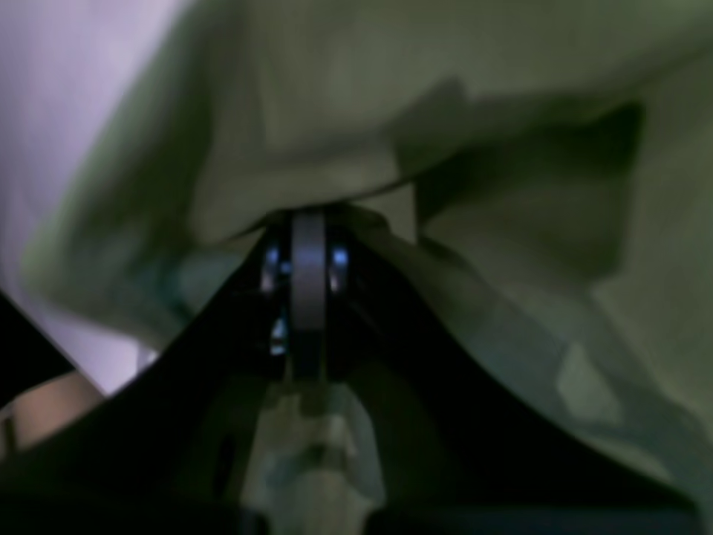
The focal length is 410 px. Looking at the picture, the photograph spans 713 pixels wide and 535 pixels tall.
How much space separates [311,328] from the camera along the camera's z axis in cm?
9.0

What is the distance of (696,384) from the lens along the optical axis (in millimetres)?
106

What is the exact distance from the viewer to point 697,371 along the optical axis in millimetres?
106

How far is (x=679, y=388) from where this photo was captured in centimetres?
10.7

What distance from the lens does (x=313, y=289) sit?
9.0 centimetres

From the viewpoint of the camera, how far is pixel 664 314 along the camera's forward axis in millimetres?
106

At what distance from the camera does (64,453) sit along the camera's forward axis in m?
0.045

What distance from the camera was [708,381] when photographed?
0.105m

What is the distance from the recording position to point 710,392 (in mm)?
106
